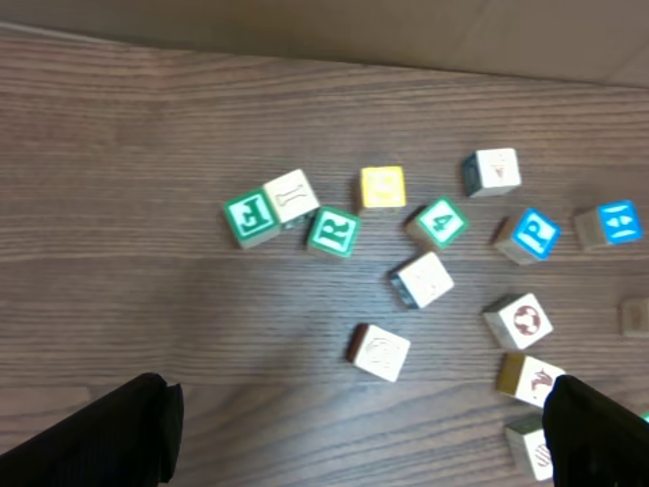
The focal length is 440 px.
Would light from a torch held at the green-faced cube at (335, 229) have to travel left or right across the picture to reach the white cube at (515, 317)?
right
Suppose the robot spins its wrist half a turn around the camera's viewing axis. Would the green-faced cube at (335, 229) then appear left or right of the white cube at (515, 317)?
right
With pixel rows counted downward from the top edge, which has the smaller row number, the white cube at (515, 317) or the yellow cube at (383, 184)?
the yellow cube
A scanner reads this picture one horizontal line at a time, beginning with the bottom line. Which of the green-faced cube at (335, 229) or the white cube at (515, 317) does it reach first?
the white cube
